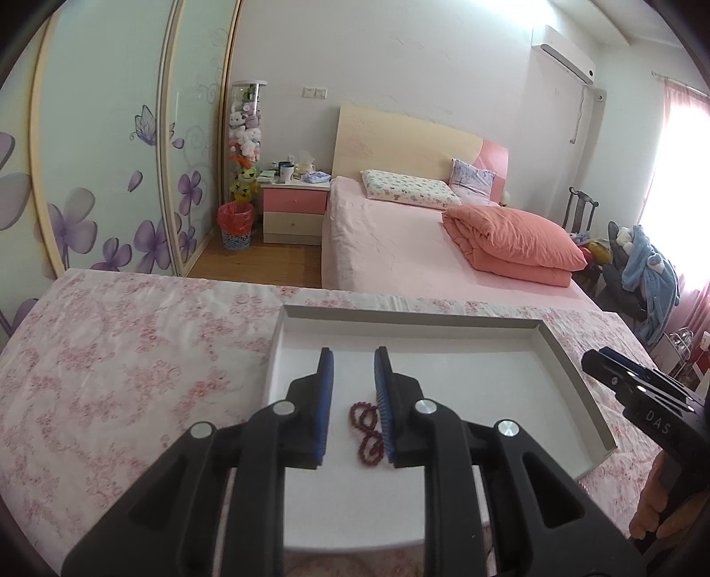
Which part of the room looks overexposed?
The window on the right side is washed out by bright light.

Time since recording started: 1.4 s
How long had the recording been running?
1.4 seconds

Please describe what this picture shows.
A dark gripper is held over a white tray with a dark red beaded loop in it, on a floral-covered surface in a bedroom with a pink bed, a bedside cabinet and flower-patterned wardrobe doors.

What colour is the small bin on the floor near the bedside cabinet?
The bin is red at the top and bluish on its lower part.

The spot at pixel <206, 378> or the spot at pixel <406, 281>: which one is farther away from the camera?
the spot at pixel <406, 281>

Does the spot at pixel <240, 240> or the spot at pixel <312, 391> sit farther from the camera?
the spot at pixel <240, 240>

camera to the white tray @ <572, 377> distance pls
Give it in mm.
235mm

